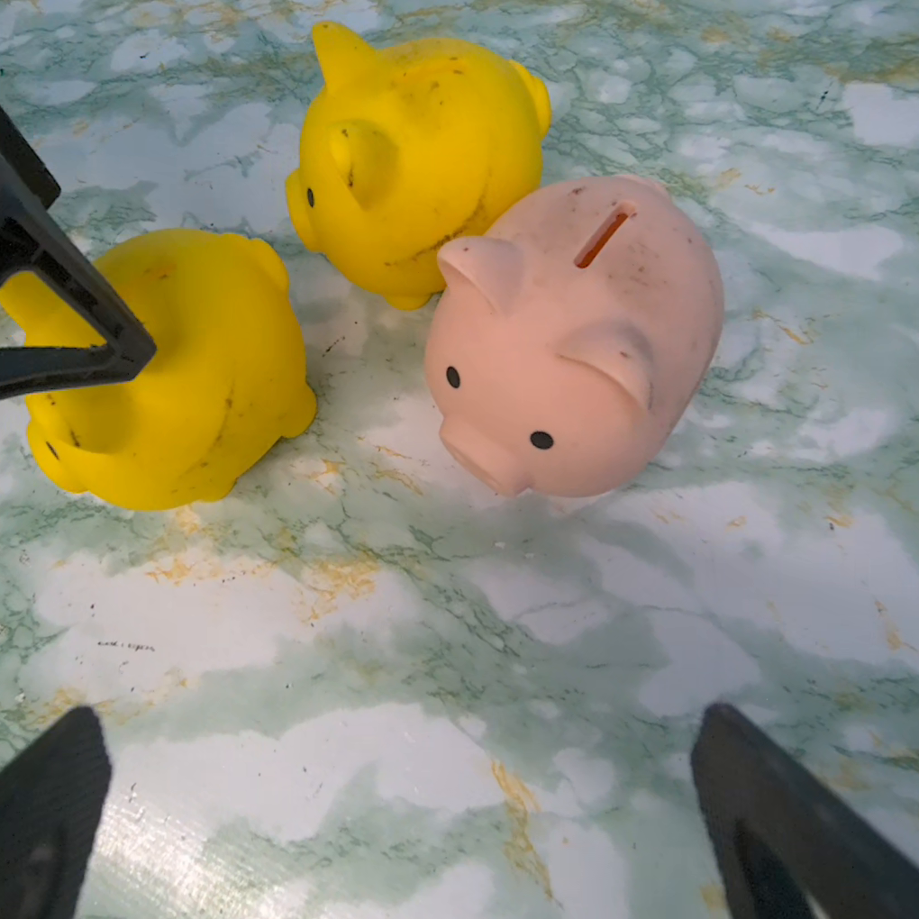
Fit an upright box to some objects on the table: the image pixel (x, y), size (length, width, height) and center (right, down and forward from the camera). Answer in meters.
- pink piggy bank: [568, 340]; [0.103, 0.080, 0.107]; [0.040, -0.032, 0.238] m

